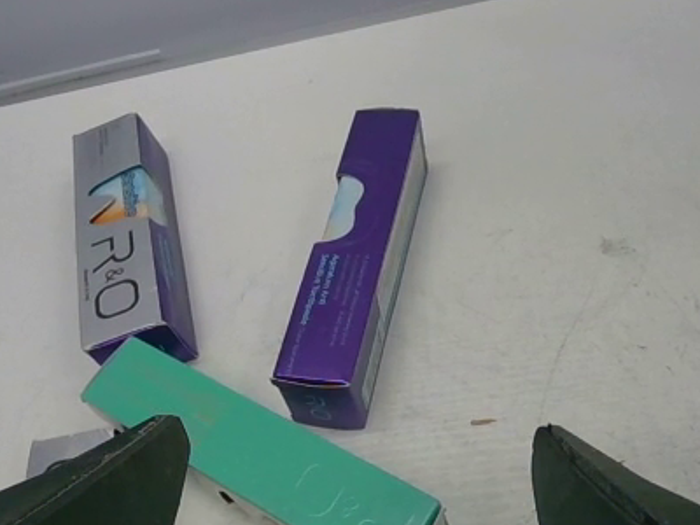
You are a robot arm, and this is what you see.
Choose left or right: which side of the silver-and-purple carton at <128, 242> is the hand on in the photo?
[1] right [2] left
Answer: 1
In the wrist camera image, does the purple carton at <326, 368> need to be moved right or left to be at the silver-and-purple carton at <128, 242>?
[1] left [2] right
Answer: 1
In the picture, would the silver-and-purple carton at <128, 242> be moved right or left to get to the teal carton at <366, 518>?
[1] right [2] left
Answer: 1
Can you tell me whether moving the gripper 92 mm forward would leave its fingertips short of the teal carton at <366, 518>?
[1] No [2] Yes
Answer: 1
To bring the silver-and-purple carton at <128, 242> over to the purple carton at <326, 368>, does the robot need to move it down or up in the image?
[1] up [2] down
Answer: 2
Take the purple carton at <326, 368> as the reference point: in the frame, is the teal carton at <366, 518> up or down from it?
[1] up [2] down
Answer: 2
